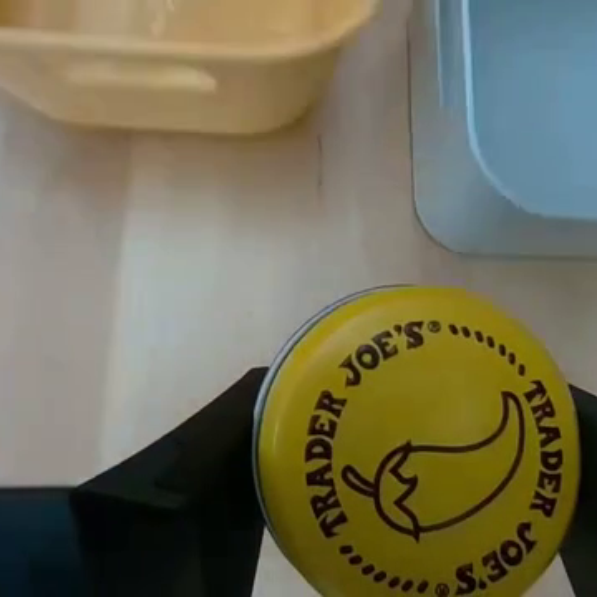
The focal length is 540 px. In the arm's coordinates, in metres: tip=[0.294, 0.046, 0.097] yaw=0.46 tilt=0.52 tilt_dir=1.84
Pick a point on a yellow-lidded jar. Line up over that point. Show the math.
Yellow-lidded jar: pixel (417, 440)
Going straight down, the gripper lands at: (387, 398)
Error right in the picture ≈ -0.004 m
Error up in the picture ≈ -0.005 m
Picture right, in the arm's axes = (cos(yaw), sin(yaw)) = (cos(0.46), sin(0.46)) = (0.896, 0.444)
Picture up, in the arm's axes = (-sin(yaw), cos(yaw)) = (-0.444, 0.896)
Move = error right × picture right + error up × picture up = -0.004 × (0.896, 0.444) + (-0.005) × (-0.444, 0.896) = (-0.001, -0.006) m
Target = tip + move = (0.294, 0.046) + (-0.001, -0.006) = (0.293, 0.040) m
Length of the move = √((-0.001)² + (-0.006)²) = 0.006 m
Lined up before the move (within 0.02 m)? 0.006 < 0.02, so yes
